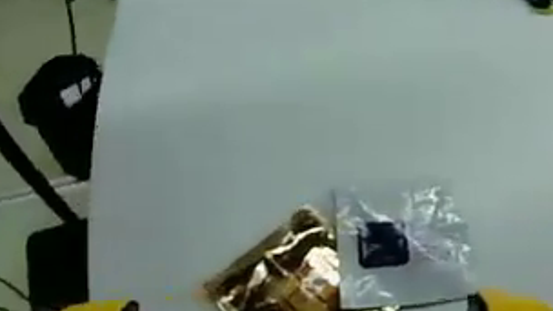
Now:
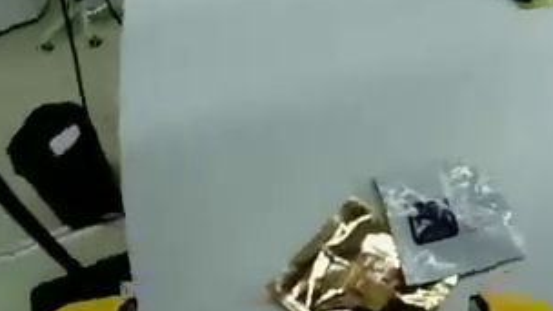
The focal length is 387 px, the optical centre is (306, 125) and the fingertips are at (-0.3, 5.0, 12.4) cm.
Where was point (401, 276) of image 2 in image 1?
[337, 297]
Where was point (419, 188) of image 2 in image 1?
[377, 207]
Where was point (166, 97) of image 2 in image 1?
[152, 74]
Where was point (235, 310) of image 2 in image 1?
[172, 302]
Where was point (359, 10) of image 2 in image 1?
out of view
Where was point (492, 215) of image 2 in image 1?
[448, 247]
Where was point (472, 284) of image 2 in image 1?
out of view
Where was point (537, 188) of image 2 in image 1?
[511, 221]
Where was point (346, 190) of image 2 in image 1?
[302, 197]
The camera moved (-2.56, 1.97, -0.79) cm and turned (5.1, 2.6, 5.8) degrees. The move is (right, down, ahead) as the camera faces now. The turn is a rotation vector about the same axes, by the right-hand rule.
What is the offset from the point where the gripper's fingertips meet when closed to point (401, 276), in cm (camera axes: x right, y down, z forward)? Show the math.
Match in image 1: (337, 297)
Lens distortion: noticeable, but triangulation still works here
With the camera's turn undone = (337, 297) rotated by (-5.1, -2.6, -5.8) degrees = (340, 336)
Parallax in x = 340 - 401 = -61 px
Pixels from centre = 340 - 306 = 34 px
Depth = (focal length × move right - pixels from centre × move ahead) / parallax = (387 × (-2.56) - 34 × (-0.79)) / (-61) = (-990.72 - (-26.86)) / (-61) = -963.86 / (-61) = 15.8 cm
Right of the camera ≈ 4.2 cm
Down from the camera ≈ 6.7 cm
Offset = (right, down, depth) - fingertips = (4.2, 6.7, 15.8) - (-0.3, 5.0, 12.4) = (4.5, 1.7, 3.4) cm
Between the fingers? no
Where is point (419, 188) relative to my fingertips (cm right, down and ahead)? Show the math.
Match in image 1: (377, 207)
Lens distortion: small
With the camera's turn undone = (377, 207) rotated by (-5.1, -2.6, -5.8) degrees = (370, 236)
Parallax in x = 370 - 419 = -49 px
Pixels from centre = 370 - 306 = 64 px
Depth = (focal length × move right - pixels from centre × move ahead) / parallax = (387 × (-2.56) - 64 × (-0.79)) / (-49) = (-990.72 - (-50.56)) / (-49) = -940.16 / (-49) = 19.2 cm
Right of the camera ≈ 5.8 cm
Down from the camera ≈ 3.2 cm
Offset = (right, down, depth) - fingertips = (5.8, 3.2, 19.2) - (-0.3, 5.0, 12.4) = (6.1, -1.8, 6.8) cm
Between the fingers? no
